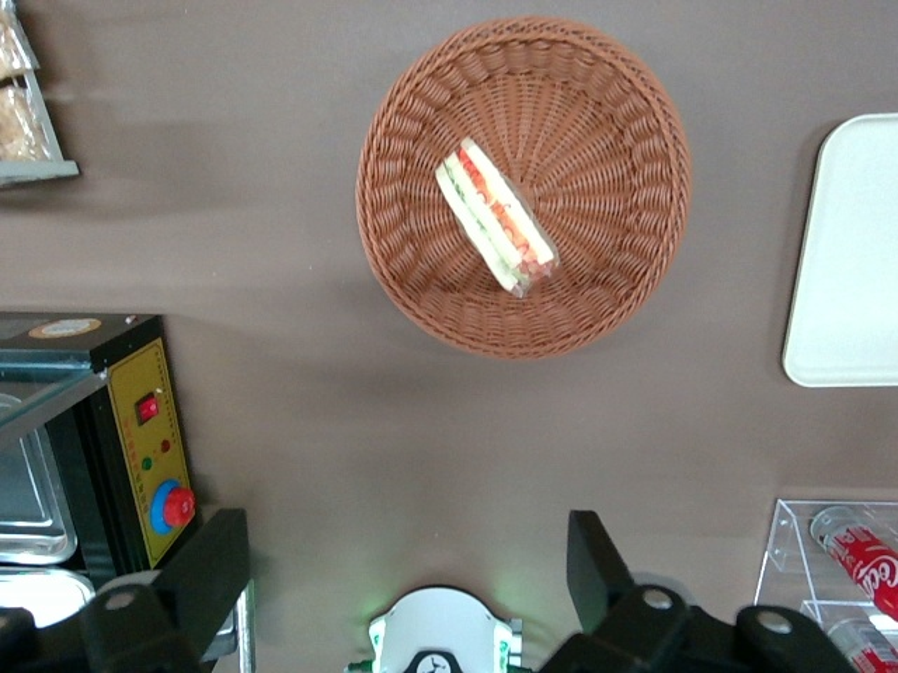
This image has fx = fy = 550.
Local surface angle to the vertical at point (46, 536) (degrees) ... 81
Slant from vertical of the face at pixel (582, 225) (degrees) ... 88
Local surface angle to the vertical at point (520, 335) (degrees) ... 35
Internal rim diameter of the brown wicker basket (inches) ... 10.8
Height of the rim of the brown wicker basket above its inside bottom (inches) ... 1.7
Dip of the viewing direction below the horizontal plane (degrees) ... 71
